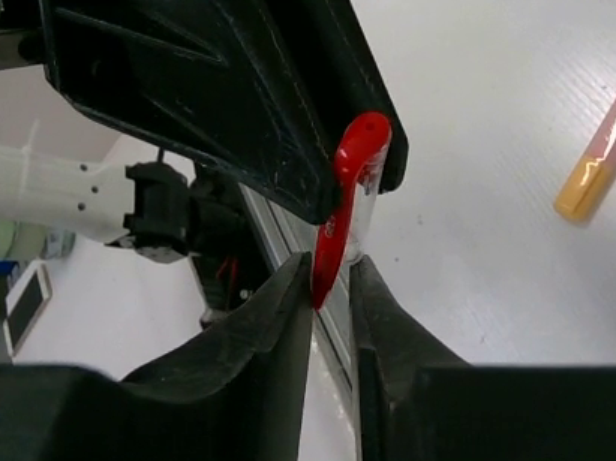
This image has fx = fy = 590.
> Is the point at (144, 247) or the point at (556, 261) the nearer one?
The point at (556, 261)
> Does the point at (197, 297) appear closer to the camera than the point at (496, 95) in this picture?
No
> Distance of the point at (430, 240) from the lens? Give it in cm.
49.1 cm
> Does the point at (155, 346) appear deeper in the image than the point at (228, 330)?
Yes
